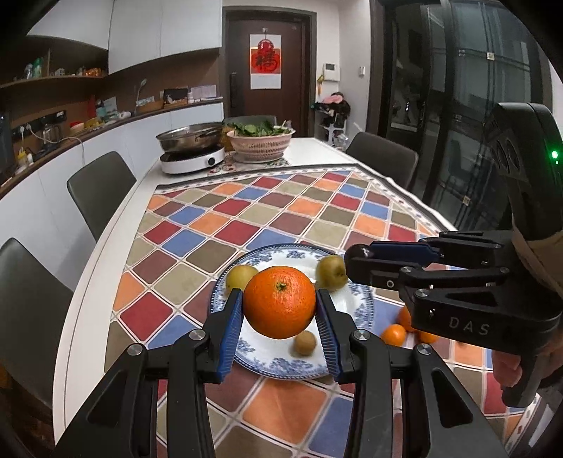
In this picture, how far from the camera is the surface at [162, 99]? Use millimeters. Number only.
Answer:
1462
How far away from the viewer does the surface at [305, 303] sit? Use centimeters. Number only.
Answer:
10.2
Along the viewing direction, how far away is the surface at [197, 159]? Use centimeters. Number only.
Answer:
63.4
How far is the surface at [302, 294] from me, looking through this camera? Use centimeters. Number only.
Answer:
10.4
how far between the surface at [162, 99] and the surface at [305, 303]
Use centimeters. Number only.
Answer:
218.2
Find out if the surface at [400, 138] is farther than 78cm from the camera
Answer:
yes
